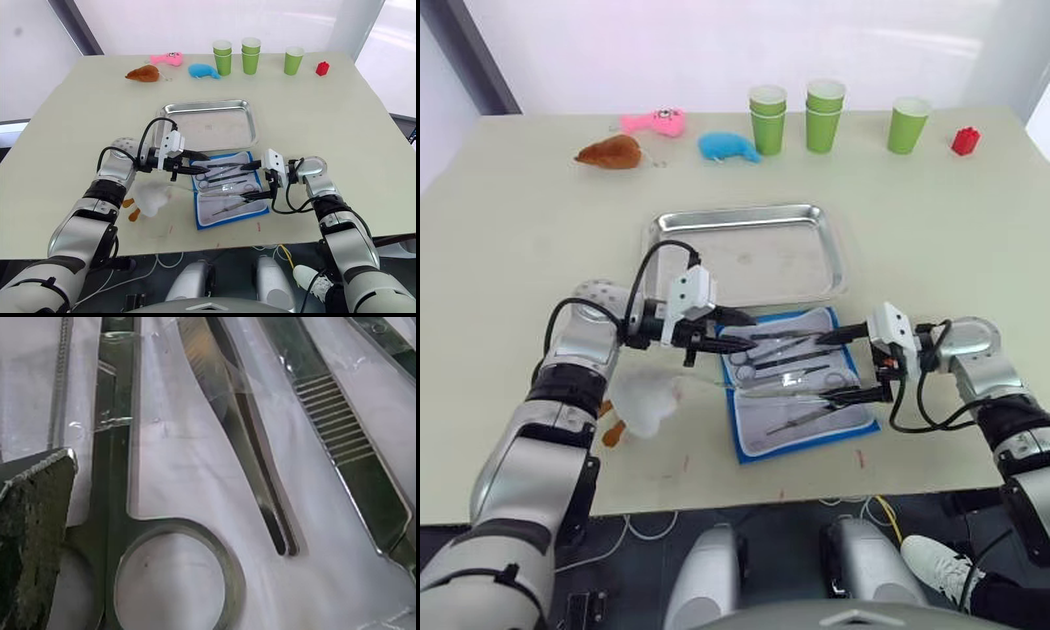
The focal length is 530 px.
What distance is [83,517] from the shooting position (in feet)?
0.33

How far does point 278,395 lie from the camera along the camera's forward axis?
115 millimetres

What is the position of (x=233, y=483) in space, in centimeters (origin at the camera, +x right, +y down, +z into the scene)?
(0.5, 0.2, 10.4)

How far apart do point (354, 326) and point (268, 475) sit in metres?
0.05

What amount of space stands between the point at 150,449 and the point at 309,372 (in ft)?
0.13

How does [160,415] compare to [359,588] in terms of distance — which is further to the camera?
[160,415]

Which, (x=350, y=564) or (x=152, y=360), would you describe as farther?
(x=152, y=360)

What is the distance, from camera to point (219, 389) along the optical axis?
117 millimetres

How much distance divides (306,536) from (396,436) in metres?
0.03

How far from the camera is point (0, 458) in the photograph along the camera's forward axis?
0.11 metres

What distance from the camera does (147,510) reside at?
0.10m

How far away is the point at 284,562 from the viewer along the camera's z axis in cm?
9.4

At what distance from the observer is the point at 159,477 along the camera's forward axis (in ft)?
0.35

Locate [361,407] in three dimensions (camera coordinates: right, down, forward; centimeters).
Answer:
(3.3, -1.4, 11.1)

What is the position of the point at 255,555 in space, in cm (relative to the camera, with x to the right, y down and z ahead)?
(0.8, 1.4, 9.5)

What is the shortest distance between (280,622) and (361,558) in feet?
0.06

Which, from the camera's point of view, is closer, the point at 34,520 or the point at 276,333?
the point at 34,520

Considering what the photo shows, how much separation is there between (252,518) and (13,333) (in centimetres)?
7.9

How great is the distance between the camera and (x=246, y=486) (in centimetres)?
10.3

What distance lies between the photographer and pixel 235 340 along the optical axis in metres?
0.13
